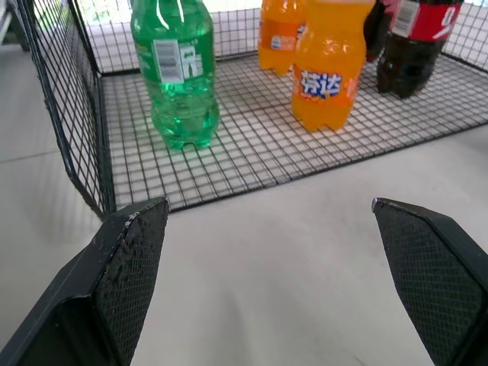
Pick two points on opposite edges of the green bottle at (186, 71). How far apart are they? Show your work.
Actual size ≈ 5.8 cm
Edges: (143, 75), (214, 70)
Apparent size = √((214 − 143)² + (75 − 70)²) = 71 px
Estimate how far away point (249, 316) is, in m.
0.174
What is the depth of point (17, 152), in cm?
27.7
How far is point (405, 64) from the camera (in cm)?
32.8
